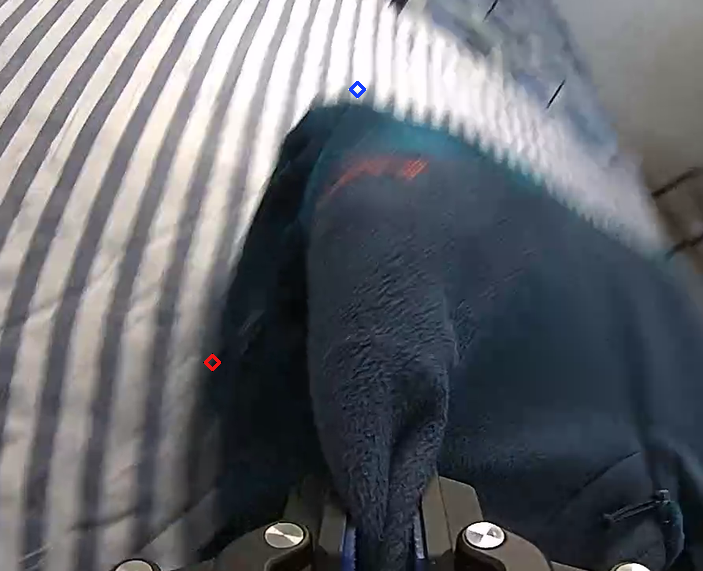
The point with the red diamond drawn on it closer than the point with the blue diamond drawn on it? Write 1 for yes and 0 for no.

1

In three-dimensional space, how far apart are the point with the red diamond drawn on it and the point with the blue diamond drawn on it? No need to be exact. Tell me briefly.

Best guess: 27 cm.

